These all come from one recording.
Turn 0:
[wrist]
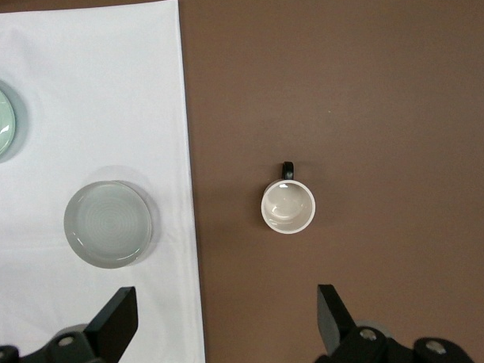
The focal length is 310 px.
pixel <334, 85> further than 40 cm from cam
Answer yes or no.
yes

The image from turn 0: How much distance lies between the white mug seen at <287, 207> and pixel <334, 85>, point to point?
25.5 cm

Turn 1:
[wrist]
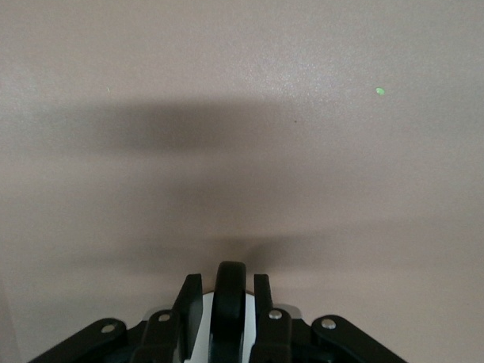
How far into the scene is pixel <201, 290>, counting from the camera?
15.8 cm

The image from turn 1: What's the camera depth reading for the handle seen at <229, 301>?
15.1 cm

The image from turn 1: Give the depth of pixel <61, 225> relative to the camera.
19.2 cm

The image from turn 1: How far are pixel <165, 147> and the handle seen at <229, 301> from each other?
9.2 cm

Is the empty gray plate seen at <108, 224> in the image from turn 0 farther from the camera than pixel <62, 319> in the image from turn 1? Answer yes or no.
yes

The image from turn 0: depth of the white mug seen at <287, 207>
61.3 cm

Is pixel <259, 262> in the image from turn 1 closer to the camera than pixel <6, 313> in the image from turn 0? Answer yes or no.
yes

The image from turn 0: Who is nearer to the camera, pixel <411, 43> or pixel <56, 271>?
pixel <411, 43>

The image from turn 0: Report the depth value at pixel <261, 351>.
64.8 cm

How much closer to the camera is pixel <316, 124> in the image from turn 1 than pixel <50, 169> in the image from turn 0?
46.7 cm

